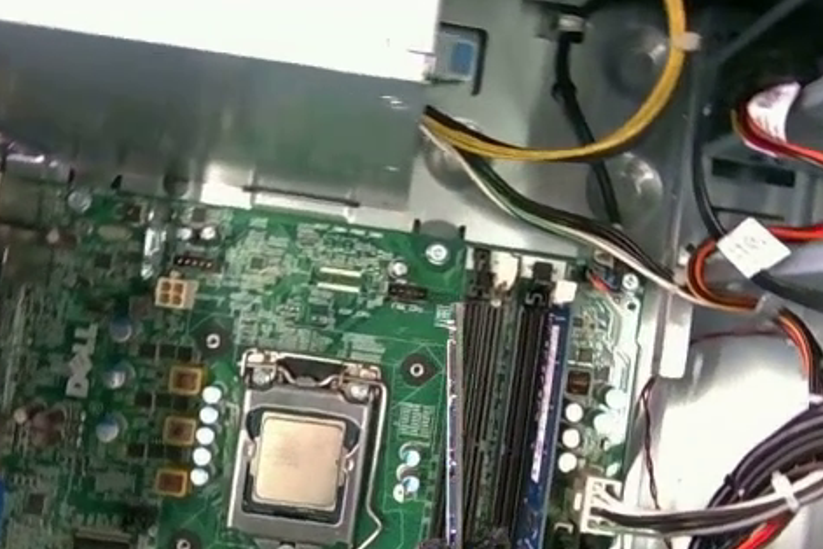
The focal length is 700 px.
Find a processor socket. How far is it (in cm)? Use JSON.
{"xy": [315, 411], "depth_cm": 24.9}
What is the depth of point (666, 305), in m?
0.266
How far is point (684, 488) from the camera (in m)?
0.274
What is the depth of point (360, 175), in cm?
20.9
